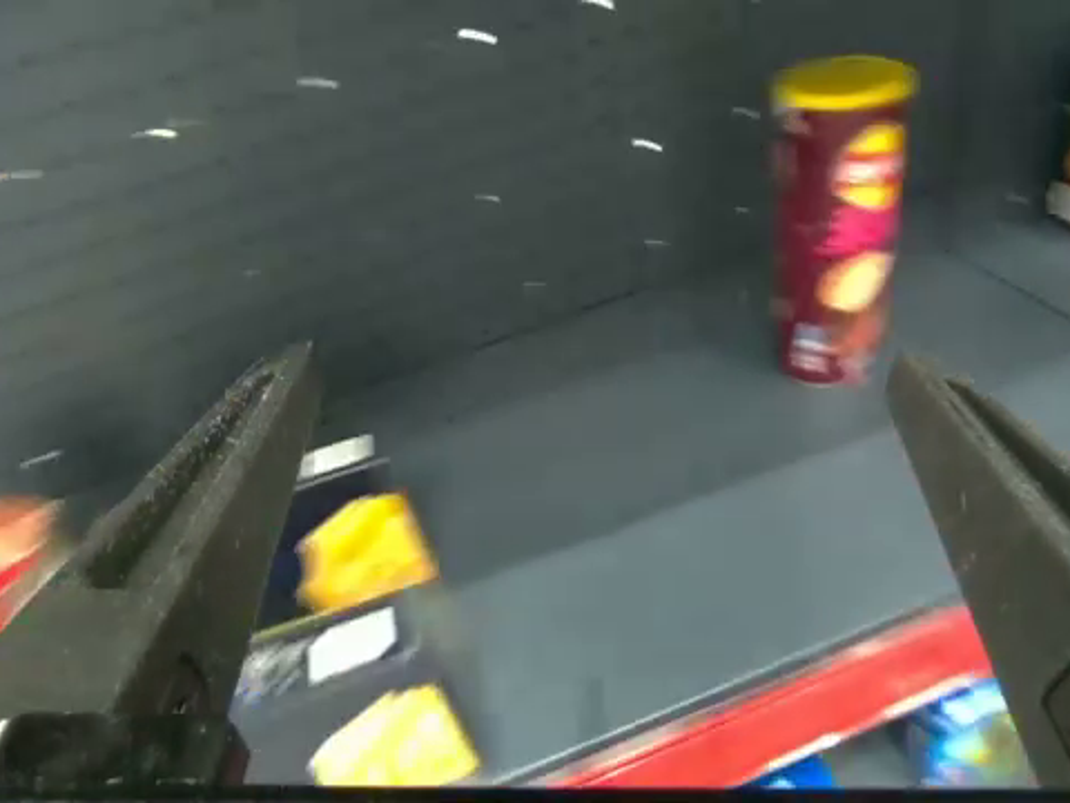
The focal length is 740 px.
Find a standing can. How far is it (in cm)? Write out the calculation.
Position in the image: (848, 213)
Edge pixels: (843, 56), (843, 382)
Apparent size = 382 - 56 = 326 px
True size ≈ 21.6 cm
Depth = focal length · true size / apparent size = 740 · 21.6 / 326 = 49.0 cm
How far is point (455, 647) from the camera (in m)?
0.426
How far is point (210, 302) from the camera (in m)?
0.462
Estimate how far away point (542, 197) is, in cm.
49.5
